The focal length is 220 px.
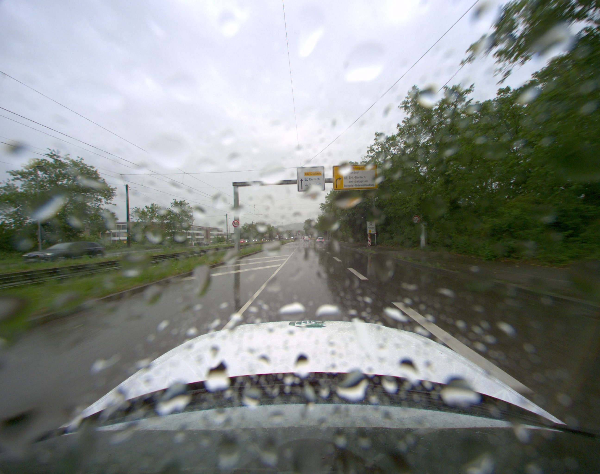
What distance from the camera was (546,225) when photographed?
10597 mm

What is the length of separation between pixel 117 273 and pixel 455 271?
1258 cm

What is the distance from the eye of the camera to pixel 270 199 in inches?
730

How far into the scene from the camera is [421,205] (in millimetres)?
18758

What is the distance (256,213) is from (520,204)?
55.3ft

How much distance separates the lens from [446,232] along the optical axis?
52.4 ft

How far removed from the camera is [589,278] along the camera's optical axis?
6566 mm

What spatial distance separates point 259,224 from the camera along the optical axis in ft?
63.6

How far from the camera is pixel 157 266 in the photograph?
9143mm

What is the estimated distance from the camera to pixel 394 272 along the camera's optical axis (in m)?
27.9

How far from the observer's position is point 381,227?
29.5m

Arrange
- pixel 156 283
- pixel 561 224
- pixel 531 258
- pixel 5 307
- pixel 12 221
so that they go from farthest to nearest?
pixel 12 221 > pixel 561 224 > pixel 531 258 > pixel 156 283 > pixel 5 307

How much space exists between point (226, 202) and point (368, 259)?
1849 centimetres

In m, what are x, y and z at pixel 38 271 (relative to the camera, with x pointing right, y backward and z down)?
(-13.14, -11.10, 1.74)

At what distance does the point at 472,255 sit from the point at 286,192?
13289mm

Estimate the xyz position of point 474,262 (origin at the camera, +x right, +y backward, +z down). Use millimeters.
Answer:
(8199, -10786, 1258)

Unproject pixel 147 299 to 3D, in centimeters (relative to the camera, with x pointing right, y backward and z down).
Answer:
(-499, -713, 200)

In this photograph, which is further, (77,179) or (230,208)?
(77,179)

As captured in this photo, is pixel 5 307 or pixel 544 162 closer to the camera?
pixel 5 307

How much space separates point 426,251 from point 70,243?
45620 mm

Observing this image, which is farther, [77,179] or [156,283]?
[77,179]

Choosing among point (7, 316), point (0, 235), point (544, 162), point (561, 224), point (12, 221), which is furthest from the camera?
point (0, 235)

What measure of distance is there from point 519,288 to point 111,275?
12.7 meters
